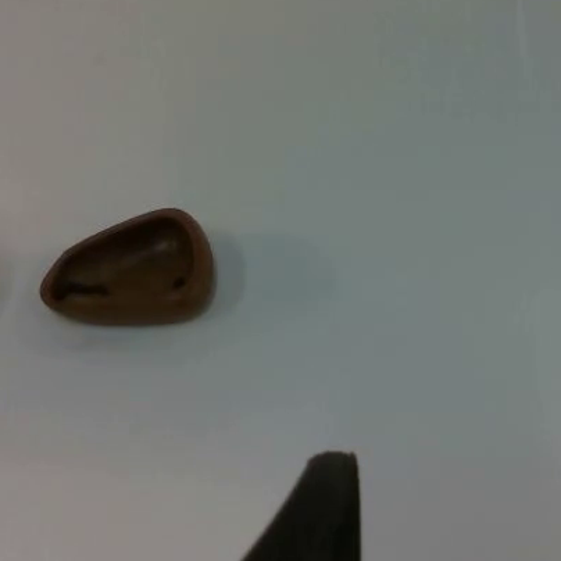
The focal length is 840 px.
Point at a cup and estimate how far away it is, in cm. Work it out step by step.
Pixel: (128, 271)
Edge pixels: (41, 298), (212, 255)
Apparent size = √((212 - 41)² + (298 - 255)²) = 176 px
Actual size ≈ 9.6 cm
Depth = focal length · actual size / apparent size = 840 · 9.6 / 176 = 45.8 cm
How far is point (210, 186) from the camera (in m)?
0.55
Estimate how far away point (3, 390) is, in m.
0.45
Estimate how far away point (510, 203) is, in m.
0.54
